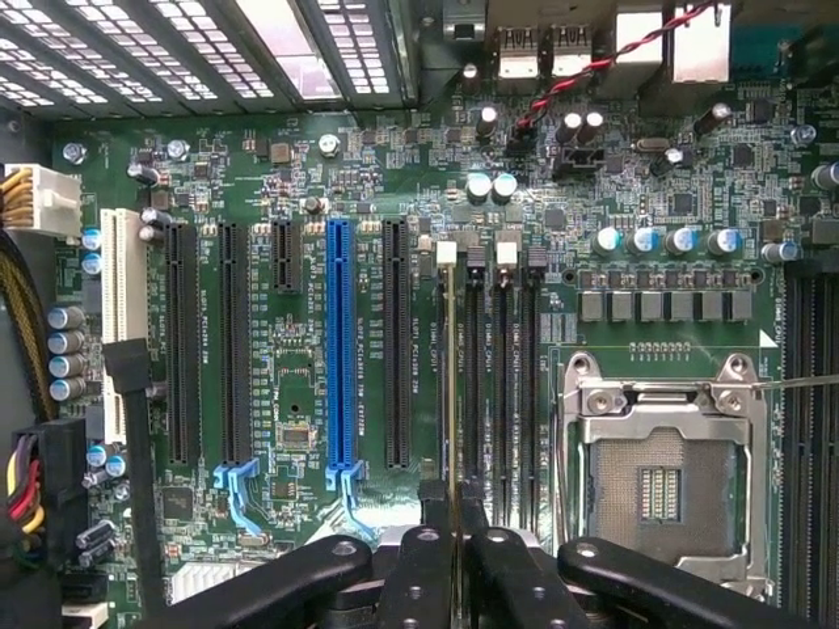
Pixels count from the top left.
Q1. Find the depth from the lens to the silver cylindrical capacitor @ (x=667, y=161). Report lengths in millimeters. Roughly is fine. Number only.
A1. 175

